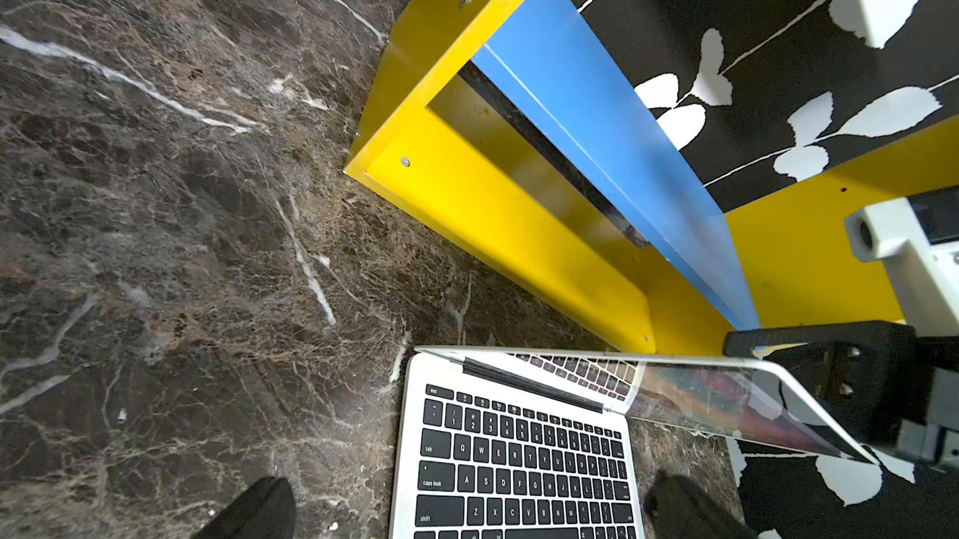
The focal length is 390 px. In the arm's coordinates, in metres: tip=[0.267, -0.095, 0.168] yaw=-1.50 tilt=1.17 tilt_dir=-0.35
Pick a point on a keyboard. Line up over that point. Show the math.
Keyboard: pixel (522, 479)
Where the gripper would land: (255, 507)
Error right in the picture ≈ 0.196 m
Error up in the picture ≈ 0.020 m
Picture right, in the arm's axes = (cos(yaw), sin(yaw)) = (cos(-1.50), sin(-1.50)) = (0.071, -0.997)
Picture up, in the arm's axes = (-sin(yaw), cos(yaw)) = (0.997, 0.071)
Move = error right * picture right + error up * picture up = 0.196 * (0.071, -0.997) + 0.020 * (0.997, 0.071) = (0.034, -0.194) m
New position = tip + move = (0.267, -0.095) + (0.034, -0.194) = (0.301, -0.289) m
Distance to move = sqrt(0.034^2 + (-0.194)^2) = 0.197 m
Lined up to begin with (within 0.02 m)? 0.197 >= 0.02, so no
